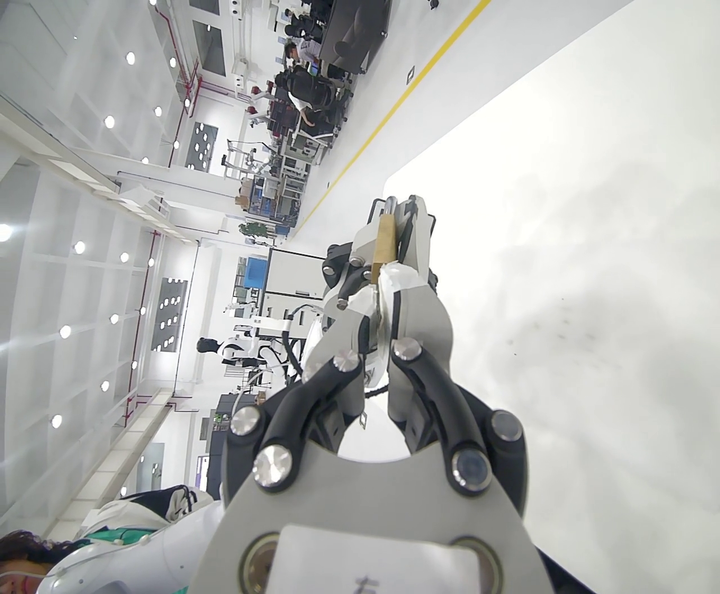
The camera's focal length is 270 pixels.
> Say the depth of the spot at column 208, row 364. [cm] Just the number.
594.2
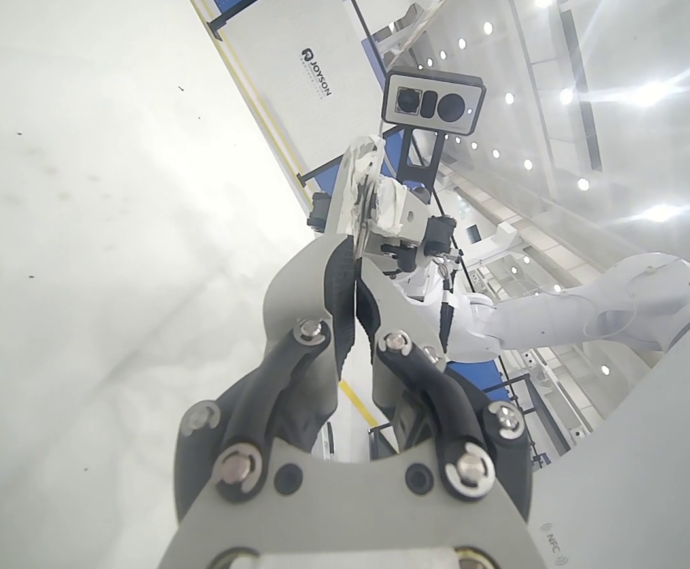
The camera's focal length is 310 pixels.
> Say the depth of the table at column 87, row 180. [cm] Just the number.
20.9
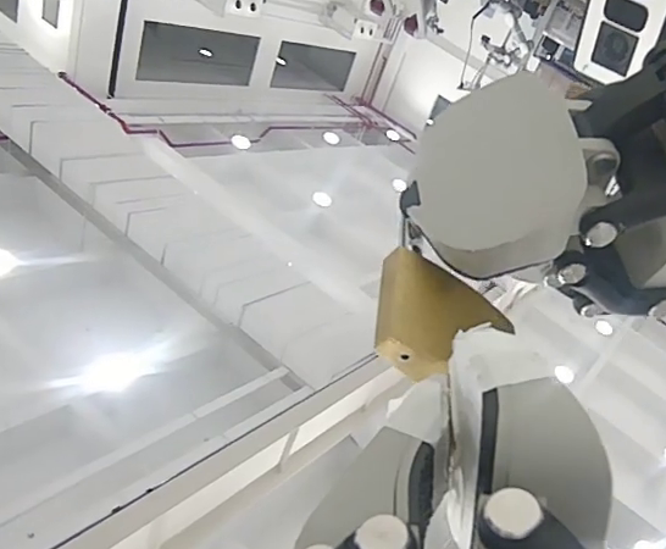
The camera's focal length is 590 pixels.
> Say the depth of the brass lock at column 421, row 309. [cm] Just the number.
15.3
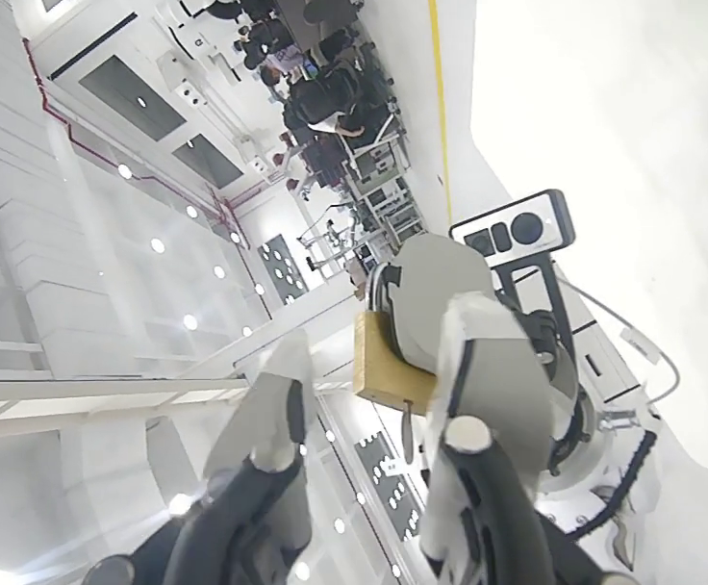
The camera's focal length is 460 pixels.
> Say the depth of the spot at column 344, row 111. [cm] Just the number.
473.6
